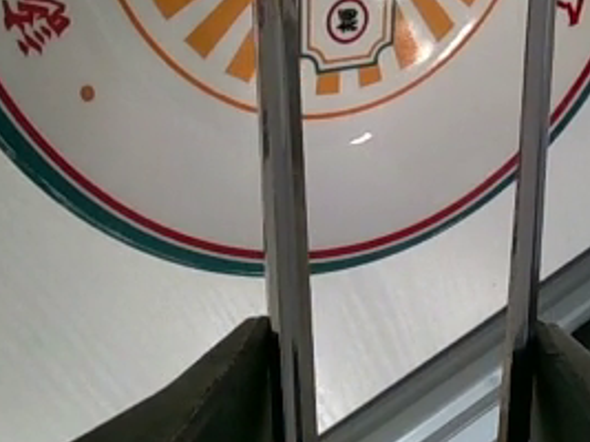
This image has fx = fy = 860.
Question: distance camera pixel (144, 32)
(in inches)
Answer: It's 8.2 in away.

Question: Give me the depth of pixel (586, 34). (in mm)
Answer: About 256 mm from the camera.

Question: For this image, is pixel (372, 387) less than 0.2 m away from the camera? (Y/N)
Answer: N.

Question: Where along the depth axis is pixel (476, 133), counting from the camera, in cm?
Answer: 26.1 cm or so.

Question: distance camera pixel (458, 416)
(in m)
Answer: The camera is 0.339 m from pixel (458, 416).

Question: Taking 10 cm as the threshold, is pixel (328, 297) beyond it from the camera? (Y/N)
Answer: Y.

